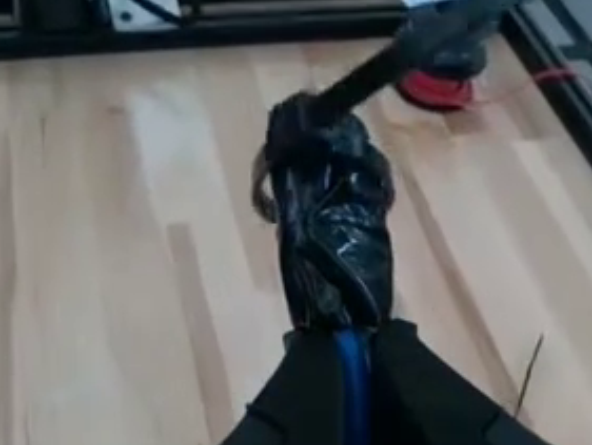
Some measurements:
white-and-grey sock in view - false
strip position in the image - (536, 351)
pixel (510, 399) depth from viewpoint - 38 centimetres
